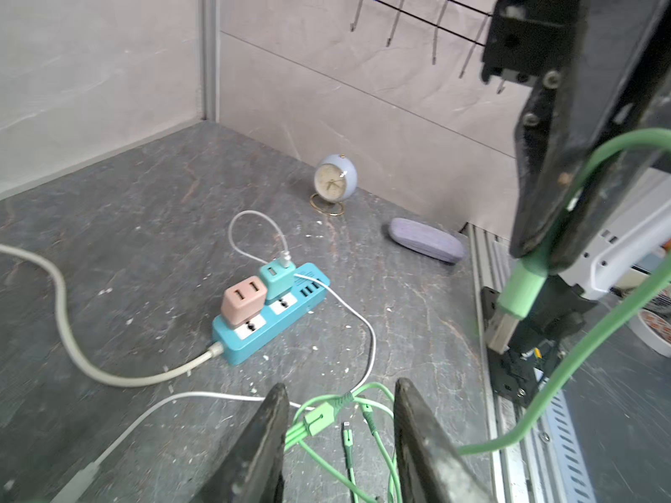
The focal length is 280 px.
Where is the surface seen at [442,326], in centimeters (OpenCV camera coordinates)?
(17.2, 11.1, 45.2)

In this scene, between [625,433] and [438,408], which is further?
[625,433]

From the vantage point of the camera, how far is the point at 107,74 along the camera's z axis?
497 millimetres

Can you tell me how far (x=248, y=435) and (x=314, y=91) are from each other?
71.3 centimetres

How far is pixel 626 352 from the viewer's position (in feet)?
1.709

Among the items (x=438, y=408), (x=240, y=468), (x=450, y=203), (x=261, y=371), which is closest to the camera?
(x=240, y=468)

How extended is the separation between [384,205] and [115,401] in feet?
1.820

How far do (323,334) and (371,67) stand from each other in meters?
0.529

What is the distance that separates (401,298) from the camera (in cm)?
46.8

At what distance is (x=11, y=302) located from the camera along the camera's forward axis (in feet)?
1.027

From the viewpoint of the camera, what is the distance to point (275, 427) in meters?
0.080

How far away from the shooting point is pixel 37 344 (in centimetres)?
29.3

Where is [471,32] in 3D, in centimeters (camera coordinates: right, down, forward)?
(25.4, -38.4, 50.3)

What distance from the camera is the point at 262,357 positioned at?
343 mm

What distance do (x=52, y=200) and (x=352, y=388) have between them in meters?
0.493

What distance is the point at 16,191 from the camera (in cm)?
41.8

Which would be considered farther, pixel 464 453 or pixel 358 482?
pixel 358 482

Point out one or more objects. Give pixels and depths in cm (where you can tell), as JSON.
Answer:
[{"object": "round clock", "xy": [334, 179], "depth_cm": 55.1}, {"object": "pink charger", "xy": [243, 305], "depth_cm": 29.8}, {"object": "green cable", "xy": [319, 420]}, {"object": "teal charger", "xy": [277, 281], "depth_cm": 33.4}, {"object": "blue power strip", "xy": [262, 333], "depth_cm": 33.2}, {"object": "purple case", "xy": [425, 240], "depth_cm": 55.1}]
